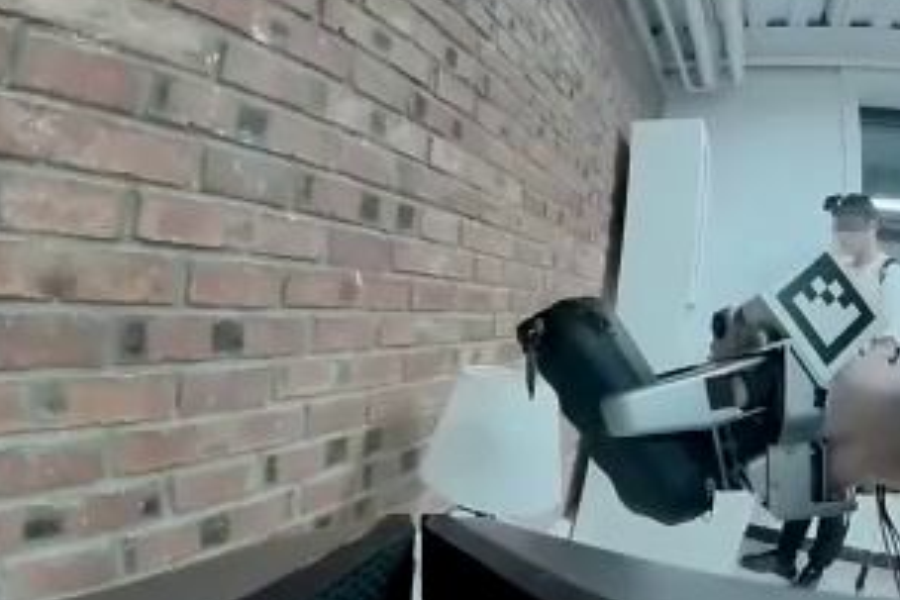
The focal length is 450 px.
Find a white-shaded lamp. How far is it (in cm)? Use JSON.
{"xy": [491, 458], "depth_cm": 58.3}
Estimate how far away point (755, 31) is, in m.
2.095
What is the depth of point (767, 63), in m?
2.084
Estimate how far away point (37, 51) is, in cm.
29.0
